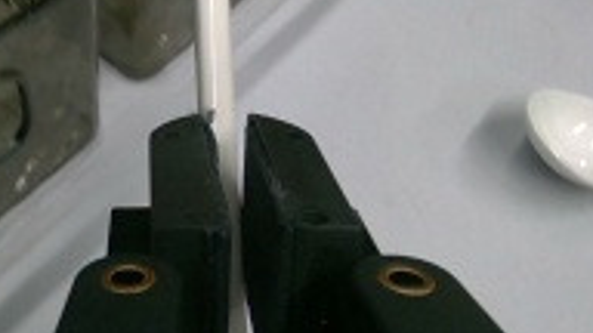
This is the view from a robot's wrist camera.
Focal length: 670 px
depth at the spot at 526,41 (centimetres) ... 30.1
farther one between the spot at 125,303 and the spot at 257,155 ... spot at 257,155
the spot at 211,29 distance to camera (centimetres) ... 11.4
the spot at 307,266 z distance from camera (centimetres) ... 8.0
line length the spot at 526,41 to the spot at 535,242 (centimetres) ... 9.6
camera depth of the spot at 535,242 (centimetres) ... 24.8
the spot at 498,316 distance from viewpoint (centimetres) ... 23.0
